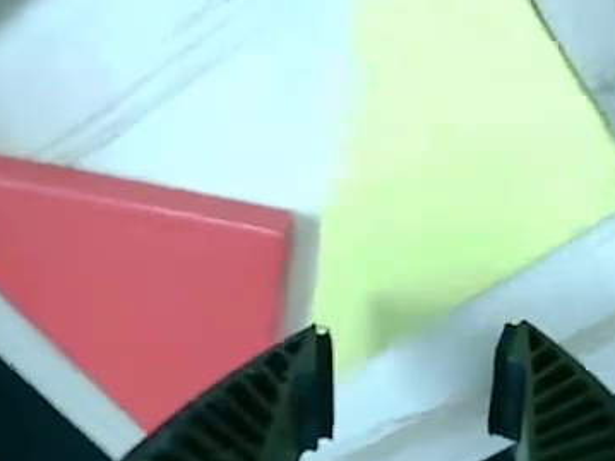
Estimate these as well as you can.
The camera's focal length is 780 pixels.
Range to the surface at (115, 427)?
A: 0.303 metres
B: 0.158 metres
Answer: B
Now find how far the red triangle at (103, 276) is from the surface at (187, 196).
A: 0.038 metres
B: 0.022 metres
Answer: B
Quick check: how far is the surface at (423, 105) from the surface at (153, 204)?
A: 0.011 metres
B: 0.048 metres
C: 0.018 metres
D: 0.029 metres
Answer: B
Does the surface at (588, 52) appear closer to the camera than the red triangle at (103, 276) in this picture?
A: No
B: Yes
Answer: B
The surface at (353, 319) closer than 0.3 metres to the lens?
A: Yes
B: No
Answer: A
